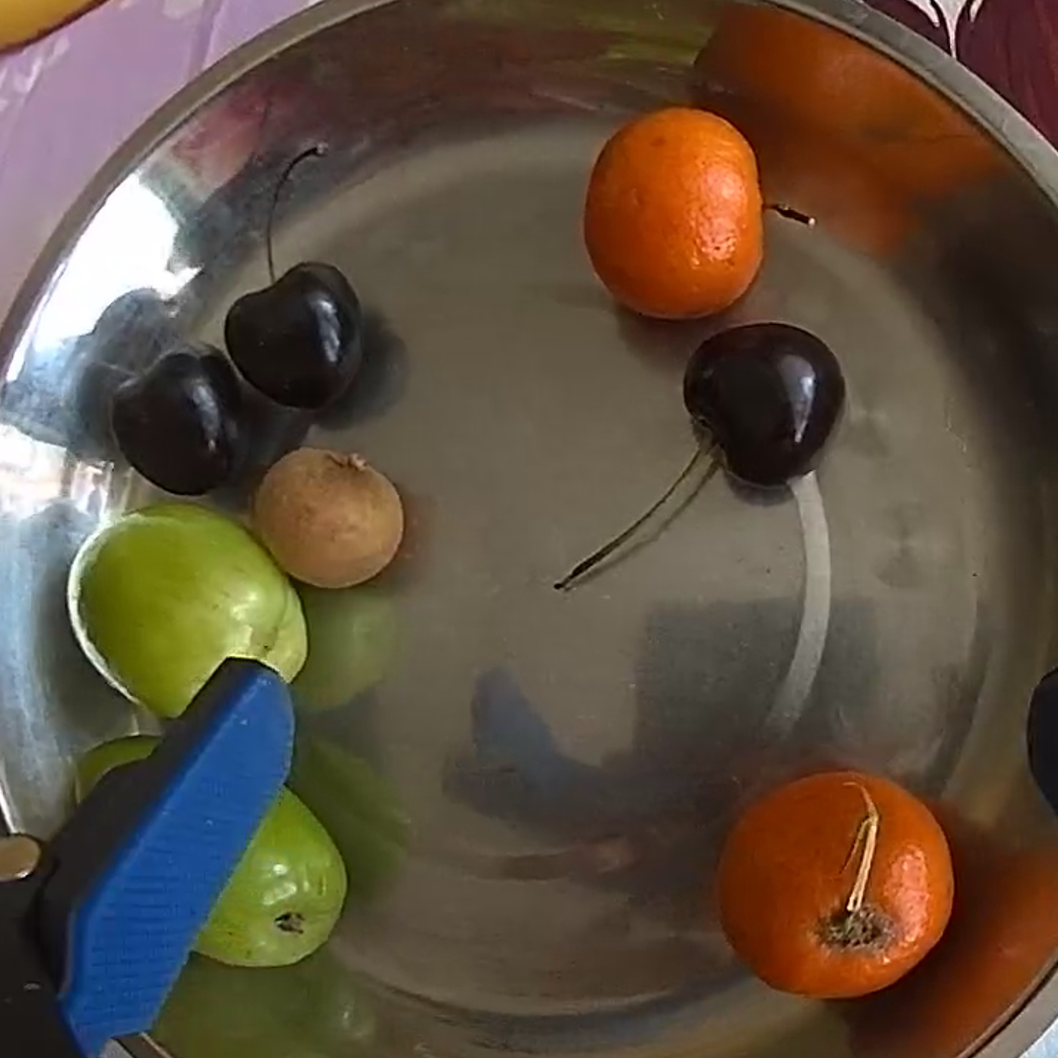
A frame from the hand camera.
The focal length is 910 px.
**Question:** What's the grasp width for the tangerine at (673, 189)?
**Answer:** Approximately 0.030 metres.

